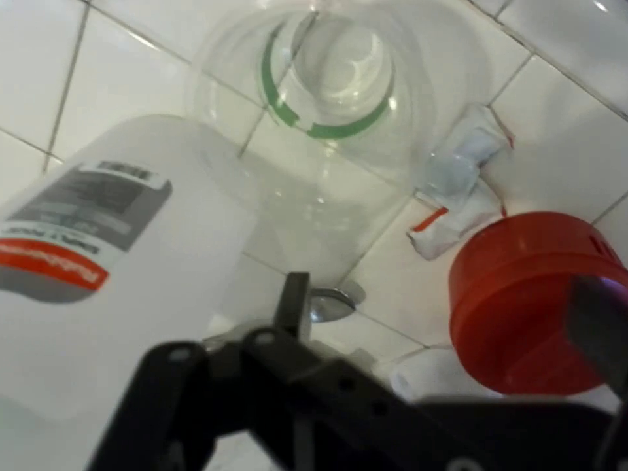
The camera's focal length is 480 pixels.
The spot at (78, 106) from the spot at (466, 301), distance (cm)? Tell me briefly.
I'd say 27.5 centimetres.

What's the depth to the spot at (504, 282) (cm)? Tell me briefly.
About 27.3 centimetres.

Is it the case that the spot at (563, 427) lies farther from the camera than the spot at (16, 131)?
No

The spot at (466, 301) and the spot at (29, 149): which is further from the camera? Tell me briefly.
The spot at (29, 149), I'd say.

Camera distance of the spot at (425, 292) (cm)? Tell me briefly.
Estimated at 36.3 centimetres.

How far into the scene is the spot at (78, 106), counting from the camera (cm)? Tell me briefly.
Somewhere near 31.9 centimetres.

